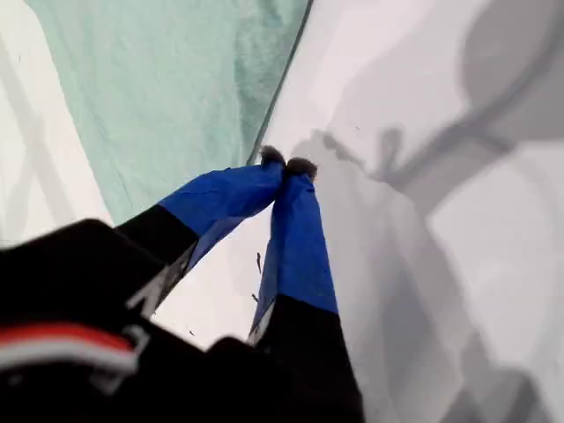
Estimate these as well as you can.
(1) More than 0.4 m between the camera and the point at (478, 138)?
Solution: No
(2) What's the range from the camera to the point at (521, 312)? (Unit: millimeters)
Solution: 157 mm
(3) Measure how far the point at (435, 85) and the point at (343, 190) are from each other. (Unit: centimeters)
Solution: 6.0 cm
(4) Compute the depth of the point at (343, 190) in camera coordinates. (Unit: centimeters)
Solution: 20.0 cm
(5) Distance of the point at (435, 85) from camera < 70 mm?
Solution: No
